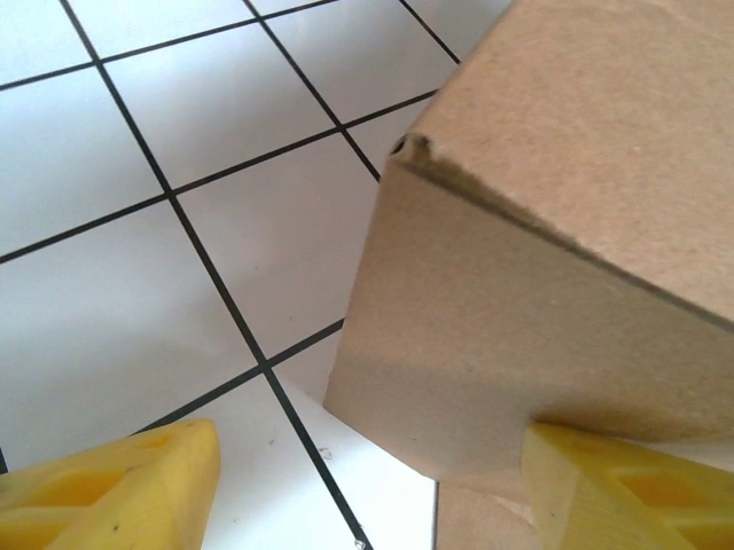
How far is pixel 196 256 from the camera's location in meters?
0.21

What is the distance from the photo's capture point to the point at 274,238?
0.22 meters

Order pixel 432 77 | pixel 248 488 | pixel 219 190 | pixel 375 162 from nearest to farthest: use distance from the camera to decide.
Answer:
1. pixel 248 488
2. pixel 219 190
3. pixel 375 162
4. pixel 432 77

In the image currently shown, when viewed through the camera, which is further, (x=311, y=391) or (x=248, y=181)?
(x=248, y=181)

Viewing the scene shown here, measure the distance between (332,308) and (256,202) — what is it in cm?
6.8

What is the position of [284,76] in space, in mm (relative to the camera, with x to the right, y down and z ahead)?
(-47, -120, 268)

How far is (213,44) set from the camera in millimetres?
271

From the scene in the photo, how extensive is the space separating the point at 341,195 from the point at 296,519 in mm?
151

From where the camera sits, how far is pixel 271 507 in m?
0.17

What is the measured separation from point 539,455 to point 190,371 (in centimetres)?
14.8

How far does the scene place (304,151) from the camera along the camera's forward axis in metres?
0.25

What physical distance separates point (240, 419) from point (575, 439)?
13.9cm

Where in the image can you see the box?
[552, 229]

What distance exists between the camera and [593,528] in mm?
68

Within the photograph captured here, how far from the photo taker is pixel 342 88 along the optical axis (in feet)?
0.89

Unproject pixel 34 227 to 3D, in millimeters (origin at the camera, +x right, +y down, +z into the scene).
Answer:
(-152, -23, 206)

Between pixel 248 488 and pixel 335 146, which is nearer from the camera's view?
pixel 248 488

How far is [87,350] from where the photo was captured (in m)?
0.19
